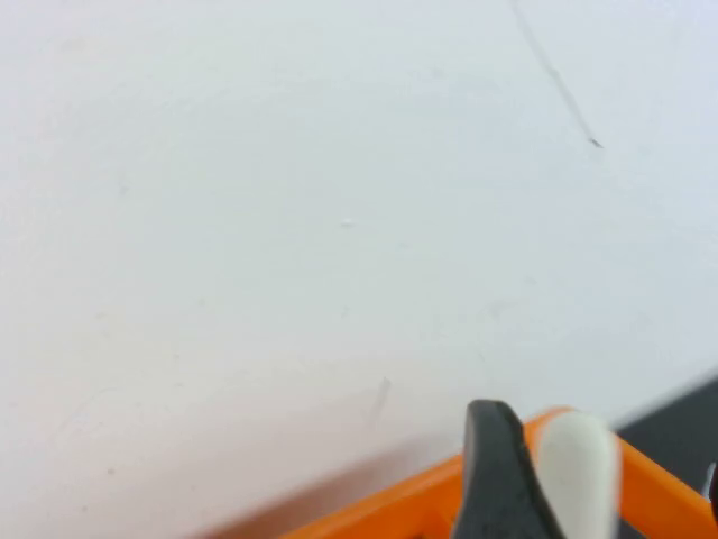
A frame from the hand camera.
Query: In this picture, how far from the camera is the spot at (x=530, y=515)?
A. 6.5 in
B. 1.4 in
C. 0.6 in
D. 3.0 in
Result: D
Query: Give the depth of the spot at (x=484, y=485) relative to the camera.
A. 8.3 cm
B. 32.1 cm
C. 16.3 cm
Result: A
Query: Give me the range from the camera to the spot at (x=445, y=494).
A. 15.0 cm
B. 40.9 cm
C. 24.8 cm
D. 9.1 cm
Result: C
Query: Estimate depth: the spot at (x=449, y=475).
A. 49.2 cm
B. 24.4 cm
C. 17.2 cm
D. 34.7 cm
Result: B
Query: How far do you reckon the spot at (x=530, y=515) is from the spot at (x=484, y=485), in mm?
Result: 8 mm.
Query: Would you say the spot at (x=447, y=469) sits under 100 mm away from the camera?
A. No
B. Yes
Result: A
